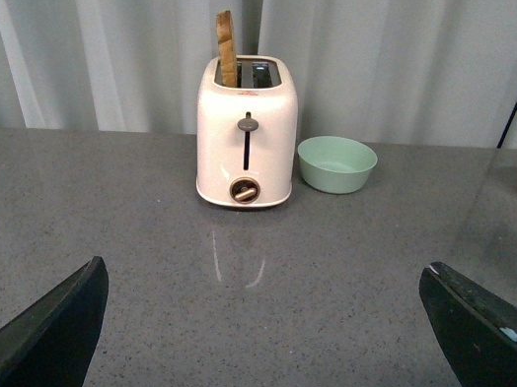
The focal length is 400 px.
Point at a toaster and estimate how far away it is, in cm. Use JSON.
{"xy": [247, 121], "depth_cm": 45.0}
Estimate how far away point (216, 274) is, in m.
0.443
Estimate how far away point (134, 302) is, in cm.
40.5
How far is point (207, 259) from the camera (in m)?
0.464
